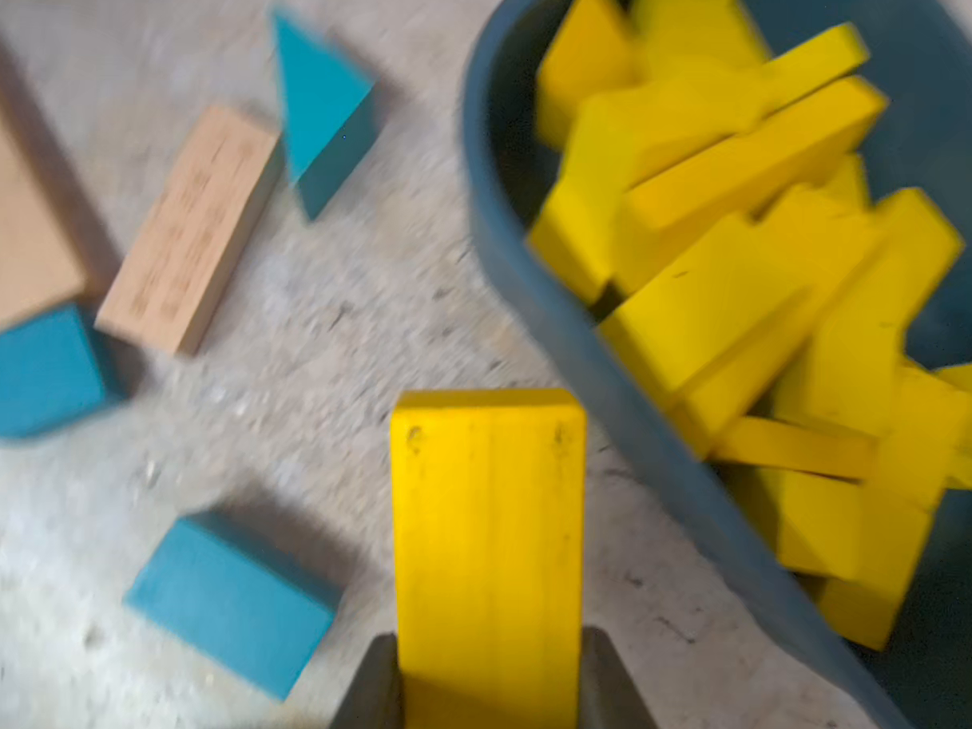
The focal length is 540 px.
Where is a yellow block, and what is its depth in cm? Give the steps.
Pixel: (488, 451)
Endpoints: (395, 584), (581, 584)
Size in the image = 581 - 395 = 186 px
True size ≈ 2.8 cm
Distance from the camera = focal length * true size / size in the image = 540 * 2.8 / 186 = 8.1 cm
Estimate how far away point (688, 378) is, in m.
0.152
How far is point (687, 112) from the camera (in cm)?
14.9
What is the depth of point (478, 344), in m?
0.193
